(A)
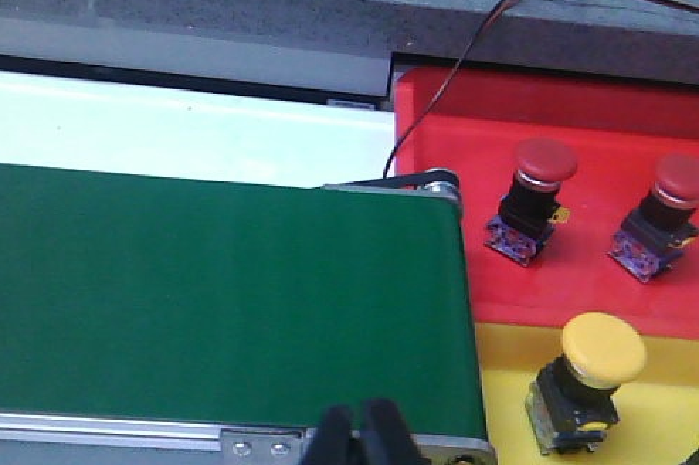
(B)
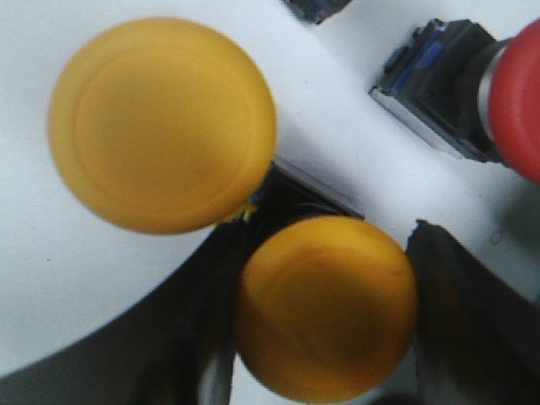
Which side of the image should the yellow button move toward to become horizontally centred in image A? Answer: left
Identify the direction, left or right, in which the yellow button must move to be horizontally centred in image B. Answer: right
